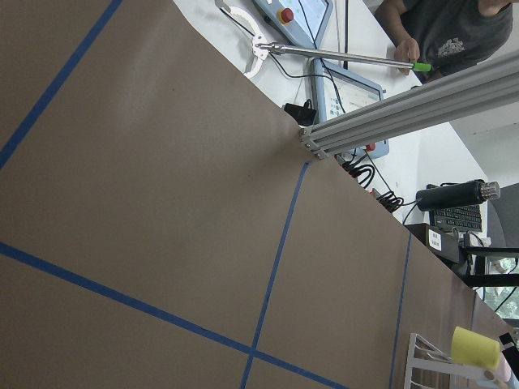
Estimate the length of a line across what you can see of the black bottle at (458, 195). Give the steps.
Real span: about 6.6 cm
Endpoints: (456, 184), (460, 206)
Span in pixels = sqrt((460 - 456)^2 + (206 - 184)^2) = 22 px
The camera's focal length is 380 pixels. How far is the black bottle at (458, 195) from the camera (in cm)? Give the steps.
Distance from the camera = focal length * real span / span in pixels = 380 * 6.6 / 22 = 114.0 cm
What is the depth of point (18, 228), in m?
0.384
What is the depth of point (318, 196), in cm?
71.5
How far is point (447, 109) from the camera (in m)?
0.537
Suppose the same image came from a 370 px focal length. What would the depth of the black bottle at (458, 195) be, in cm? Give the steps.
Distance from the camera = focal length * real span / span in pixels = 370 * 6.6 / 22 = 111.0 cm
